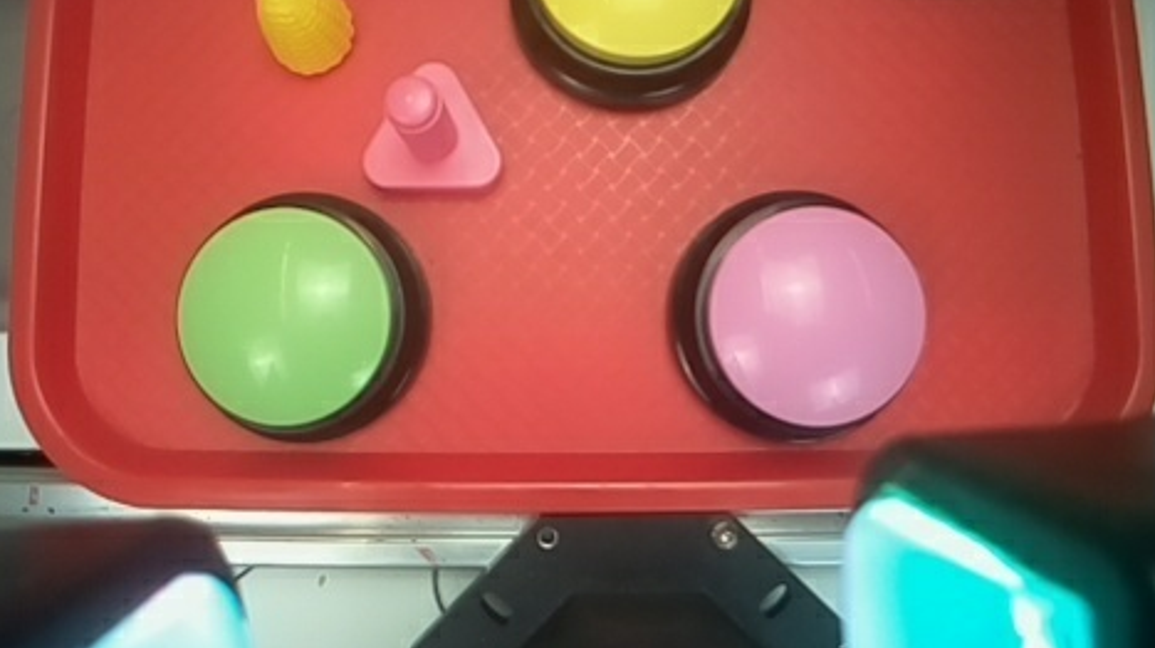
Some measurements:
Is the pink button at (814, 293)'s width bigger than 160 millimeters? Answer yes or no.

No

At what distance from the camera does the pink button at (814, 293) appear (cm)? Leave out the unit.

26.0

